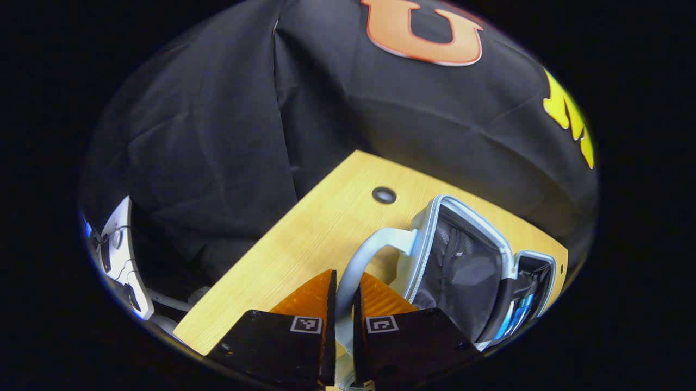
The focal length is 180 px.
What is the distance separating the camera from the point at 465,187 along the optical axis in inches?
14.59

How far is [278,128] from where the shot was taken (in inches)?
16.32

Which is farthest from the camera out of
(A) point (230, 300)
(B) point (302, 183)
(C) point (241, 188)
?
(B) point (302, 183)

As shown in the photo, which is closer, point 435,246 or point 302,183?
point 435,246

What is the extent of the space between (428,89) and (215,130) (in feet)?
1.624

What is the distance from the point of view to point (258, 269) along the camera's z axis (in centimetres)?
22.1

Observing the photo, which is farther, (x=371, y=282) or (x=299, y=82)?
(x=299, y=82)

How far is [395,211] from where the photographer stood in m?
0.329

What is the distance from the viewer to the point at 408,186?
0.378 metres

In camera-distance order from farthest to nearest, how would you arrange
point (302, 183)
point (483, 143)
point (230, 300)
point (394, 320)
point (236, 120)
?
1. point (302, 183)
2. point (236, 120)
3. point (483, 143)
4. point (230, 300)
5. point (394, 320)

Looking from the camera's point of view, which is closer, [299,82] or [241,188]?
[299,82]

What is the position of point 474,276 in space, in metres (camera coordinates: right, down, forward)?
(0.184, 0.130, 0.174)

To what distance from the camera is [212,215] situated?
43.3cm

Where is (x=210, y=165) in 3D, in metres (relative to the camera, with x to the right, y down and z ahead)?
(-0.370, -0.098, 0.350)

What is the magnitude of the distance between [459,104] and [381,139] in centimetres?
21.2

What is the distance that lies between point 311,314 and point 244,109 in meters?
0.476

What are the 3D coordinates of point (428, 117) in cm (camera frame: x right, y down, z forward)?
(16.9, -19.1, 29.5)

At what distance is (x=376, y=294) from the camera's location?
9.2 centimetres

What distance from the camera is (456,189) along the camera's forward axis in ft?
1.255

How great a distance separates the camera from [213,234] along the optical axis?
1.539 feet

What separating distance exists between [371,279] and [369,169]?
0.327 m

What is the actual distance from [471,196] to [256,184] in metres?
0.619

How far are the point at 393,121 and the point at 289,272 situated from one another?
0.390 meters
